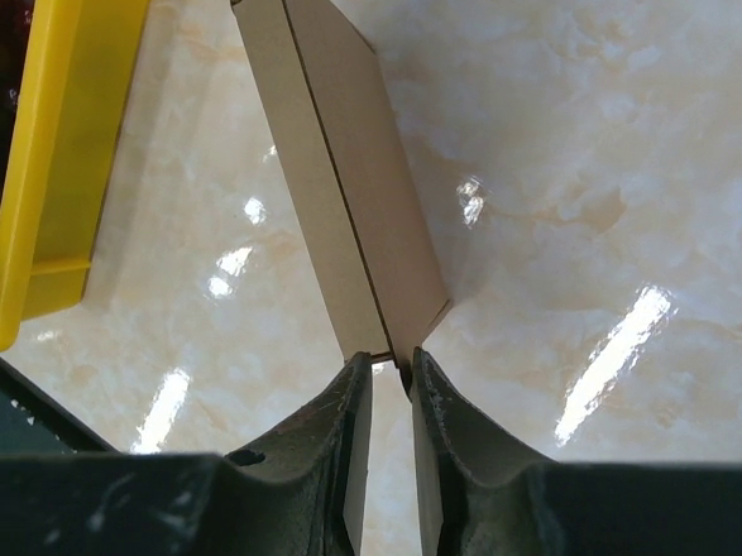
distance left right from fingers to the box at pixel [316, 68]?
About 2.4 centimeters left.
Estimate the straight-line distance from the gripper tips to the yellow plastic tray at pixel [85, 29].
About 21.4 centimeters straight-line.
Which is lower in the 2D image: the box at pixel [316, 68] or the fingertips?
The fingertips are lower in the 2D image.
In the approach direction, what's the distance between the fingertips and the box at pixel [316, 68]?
7.5 centimeters or so.
